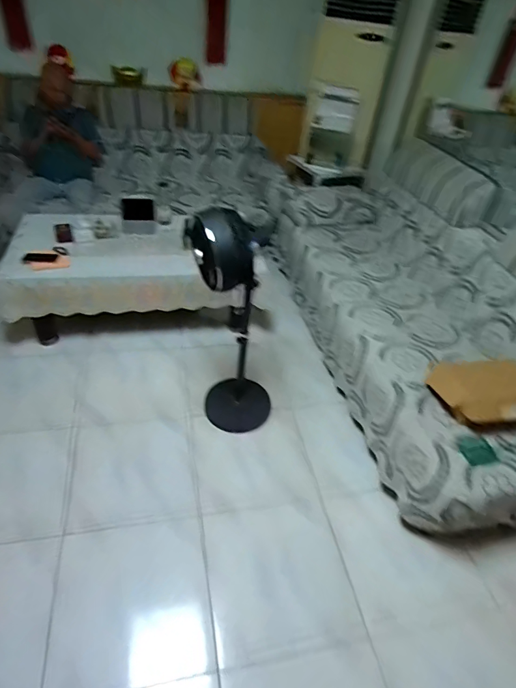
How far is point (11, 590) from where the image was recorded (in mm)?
1459

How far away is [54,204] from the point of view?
2.56 m

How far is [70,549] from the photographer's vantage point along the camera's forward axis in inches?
64.60

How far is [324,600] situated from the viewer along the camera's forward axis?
158.5 cm

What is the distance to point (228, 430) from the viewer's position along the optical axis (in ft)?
6.88

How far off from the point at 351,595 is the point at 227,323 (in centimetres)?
157.7

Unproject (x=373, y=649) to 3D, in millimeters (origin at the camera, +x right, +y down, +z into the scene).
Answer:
(401, 1057, 1460)

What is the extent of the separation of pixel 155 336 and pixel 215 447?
2.800 ft

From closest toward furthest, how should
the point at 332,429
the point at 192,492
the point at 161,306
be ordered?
1. the point at 192,492
2. the point at 332,429
3. the point at 161,306

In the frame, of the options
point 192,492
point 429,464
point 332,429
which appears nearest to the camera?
point 429,464

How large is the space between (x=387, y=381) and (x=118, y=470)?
127.2 centimetres

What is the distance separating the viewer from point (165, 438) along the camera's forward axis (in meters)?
2.02

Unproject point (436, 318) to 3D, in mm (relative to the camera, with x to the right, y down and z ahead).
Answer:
(950, -137, 2248)

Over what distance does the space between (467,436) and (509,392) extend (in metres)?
0.33

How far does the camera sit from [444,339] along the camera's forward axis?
211.6 centimetres

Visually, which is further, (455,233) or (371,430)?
(455,233)

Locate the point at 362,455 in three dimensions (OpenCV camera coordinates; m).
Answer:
(0.480, 0.513, 1.936)

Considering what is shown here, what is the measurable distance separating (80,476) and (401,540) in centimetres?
140.6

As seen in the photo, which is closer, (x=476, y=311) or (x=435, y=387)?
(x=435, y=387)

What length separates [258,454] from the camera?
6.502 feet

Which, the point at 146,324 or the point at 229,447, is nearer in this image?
the point at 229,447

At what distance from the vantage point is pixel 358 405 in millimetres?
2189

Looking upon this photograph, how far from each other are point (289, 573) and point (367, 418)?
30.87 inches
